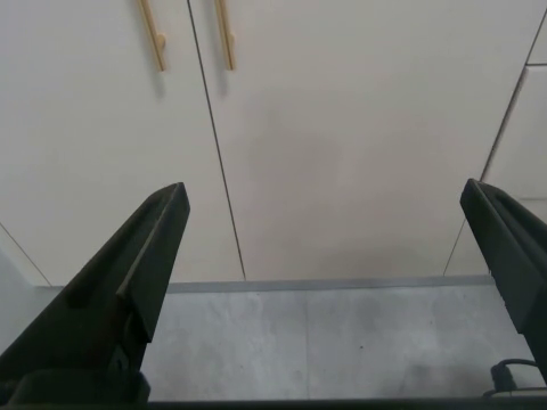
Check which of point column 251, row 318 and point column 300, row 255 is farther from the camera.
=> point column 251, row 318
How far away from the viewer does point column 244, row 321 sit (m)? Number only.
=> 0.796
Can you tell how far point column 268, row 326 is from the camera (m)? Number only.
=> 0.782
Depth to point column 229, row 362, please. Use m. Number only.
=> 0.731
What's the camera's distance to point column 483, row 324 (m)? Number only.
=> 0.754
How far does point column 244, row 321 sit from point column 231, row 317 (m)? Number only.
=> 0.030
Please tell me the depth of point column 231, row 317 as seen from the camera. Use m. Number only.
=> 0.805
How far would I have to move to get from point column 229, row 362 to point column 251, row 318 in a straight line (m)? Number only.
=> 0.104
